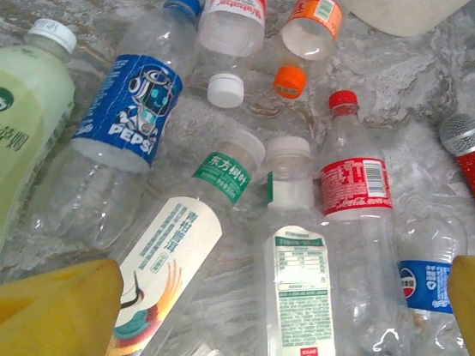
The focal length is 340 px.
Input: Which side of the image centre has room free of the blue-labelled bottle located at column 84, row 202, right or left?
A. right B. left
Output: A
Input: With x growing to the right, is centre_x minus the blue-labelled bottle located at column 84, row 202's x less than zero?
A. yes B. no
Output: B
